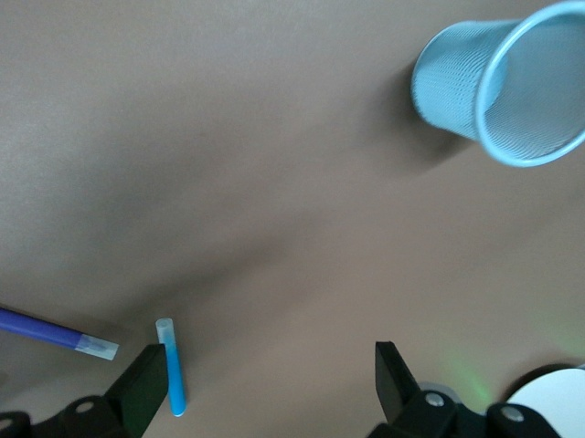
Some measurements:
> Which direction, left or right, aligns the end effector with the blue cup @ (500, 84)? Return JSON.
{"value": "right"}
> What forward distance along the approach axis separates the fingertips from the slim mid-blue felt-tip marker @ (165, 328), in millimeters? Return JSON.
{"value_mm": 176}
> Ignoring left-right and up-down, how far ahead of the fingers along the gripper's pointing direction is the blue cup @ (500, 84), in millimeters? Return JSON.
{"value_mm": 130}
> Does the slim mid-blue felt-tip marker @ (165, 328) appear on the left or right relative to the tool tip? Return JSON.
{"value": "left"}
